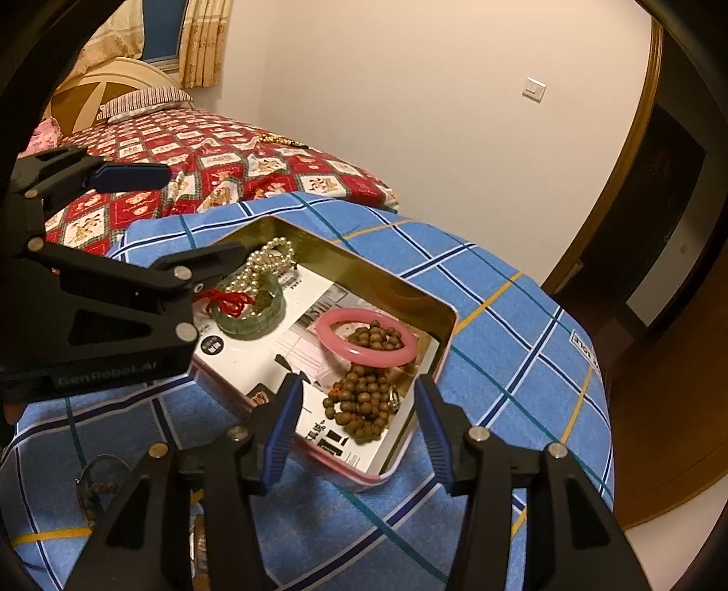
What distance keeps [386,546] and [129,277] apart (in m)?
0.186

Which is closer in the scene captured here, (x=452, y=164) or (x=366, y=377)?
(x=366, y=377)

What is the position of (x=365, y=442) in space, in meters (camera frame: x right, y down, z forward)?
(0.006, 0.086, 0.166)

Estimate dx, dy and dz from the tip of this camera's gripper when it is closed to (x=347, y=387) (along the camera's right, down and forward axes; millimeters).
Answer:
(-6, 12, 39)

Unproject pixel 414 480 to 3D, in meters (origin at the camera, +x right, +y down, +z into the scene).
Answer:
(0.039, 0.112, 0.155)

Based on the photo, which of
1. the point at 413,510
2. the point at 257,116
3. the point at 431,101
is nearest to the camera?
the point at 413,510

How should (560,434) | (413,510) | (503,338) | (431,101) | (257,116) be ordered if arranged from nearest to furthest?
(413,510) → (560,434) → (503,338) → (431,101) → (257,116)

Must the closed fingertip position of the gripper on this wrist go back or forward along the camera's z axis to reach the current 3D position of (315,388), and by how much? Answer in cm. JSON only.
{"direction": "forward", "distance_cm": 6.0}

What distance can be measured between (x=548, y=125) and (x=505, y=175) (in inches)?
12.75

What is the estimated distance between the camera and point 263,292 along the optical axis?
8.61 inches

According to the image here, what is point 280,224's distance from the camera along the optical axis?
0.811 feet

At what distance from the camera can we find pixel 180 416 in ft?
0.488

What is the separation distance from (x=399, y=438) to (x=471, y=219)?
1273mm

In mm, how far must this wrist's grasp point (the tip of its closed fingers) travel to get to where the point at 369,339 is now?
73

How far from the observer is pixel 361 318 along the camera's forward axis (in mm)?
237

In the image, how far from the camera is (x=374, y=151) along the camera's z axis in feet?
4.489

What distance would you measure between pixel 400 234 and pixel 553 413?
0.889ft

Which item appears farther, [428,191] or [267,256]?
[428,191]

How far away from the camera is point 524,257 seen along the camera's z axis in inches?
43.64

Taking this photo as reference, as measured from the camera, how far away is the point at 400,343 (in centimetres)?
20.8

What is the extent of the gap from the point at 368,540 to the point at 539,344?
10.27 inches

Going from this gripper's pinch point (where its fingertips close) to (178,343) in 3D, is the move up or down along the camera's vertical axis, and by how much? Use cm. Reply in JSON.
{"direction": "up", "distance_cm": 2.6}

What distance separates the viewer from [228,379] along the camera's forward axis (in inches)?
6.97

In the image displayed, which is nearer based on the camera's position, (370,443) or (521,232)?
(370,443)

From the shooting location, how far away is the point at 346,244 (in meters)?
0.305

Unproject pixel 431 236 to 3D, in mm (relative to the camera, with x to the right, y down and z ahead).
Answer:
(102, -99, 356)

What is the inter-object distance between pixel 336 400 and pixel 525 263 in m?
1.268
